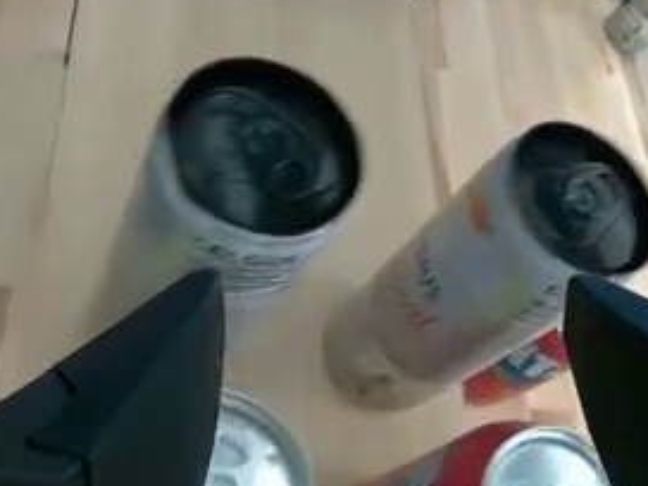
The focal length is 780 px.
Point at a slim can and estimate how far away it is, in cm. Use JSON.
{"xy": [549, 217], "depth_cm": 23.1}
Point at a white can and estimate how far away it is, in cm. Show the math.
Location: (251, 165)
Edges: (140, 170), (329, 236)
Size in the image = √((329 - 140)² + (236 - 170)²) = 200 px
Physical size ≈ 5.3 cm
Depth = focal length · physical size / size in the image = 780 · 5.3 / 200 = 20.7 cm
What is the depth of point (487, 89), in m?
0.704
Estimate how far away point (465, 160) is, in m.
0.649
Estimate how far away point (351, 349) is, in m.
0.325
